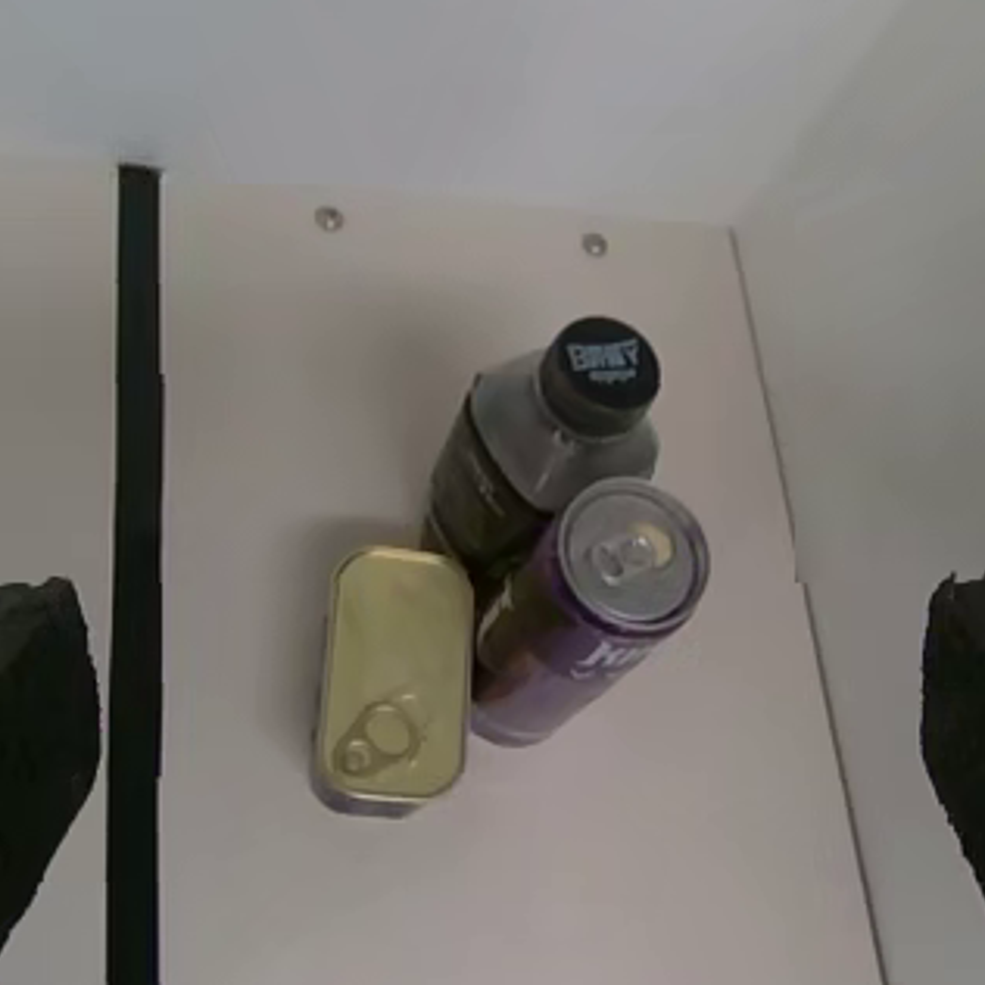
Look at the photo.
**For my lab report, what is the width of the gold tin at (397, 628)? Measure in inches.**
~2.2 in

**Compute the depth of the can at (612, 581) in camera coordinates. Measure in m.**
~0.403 m

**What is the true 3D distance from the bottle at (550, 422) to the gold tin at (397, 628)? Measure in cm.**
~10.9 cm

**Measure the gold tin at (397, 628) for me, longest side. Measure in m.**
~0.103 m

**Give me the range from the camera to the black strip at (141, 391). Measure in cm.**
~53.6 cm

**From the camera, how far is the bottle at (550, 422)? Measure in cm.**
~43.2 cm

